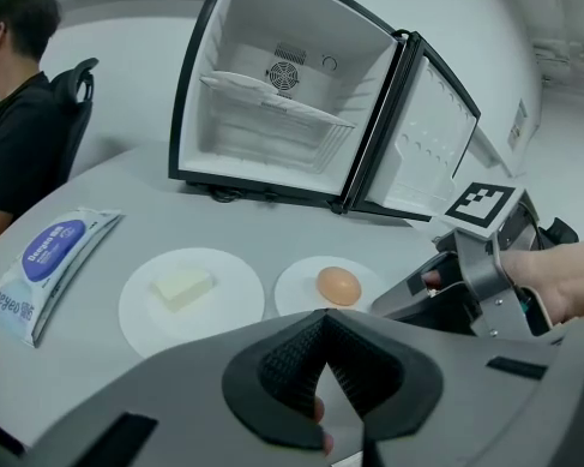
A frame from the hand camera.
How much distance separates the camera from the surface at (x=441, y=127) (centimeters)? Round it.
36
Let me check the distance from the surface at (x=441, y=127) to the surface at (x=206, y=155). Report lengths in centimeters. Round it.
64
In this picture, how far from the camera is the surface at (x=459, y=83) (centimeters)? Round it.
27
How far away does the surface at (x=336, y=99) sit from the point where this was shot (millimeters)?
463
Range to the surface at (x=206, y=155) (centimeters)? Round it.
41
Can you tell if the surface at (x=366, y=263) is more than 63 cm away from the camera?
no
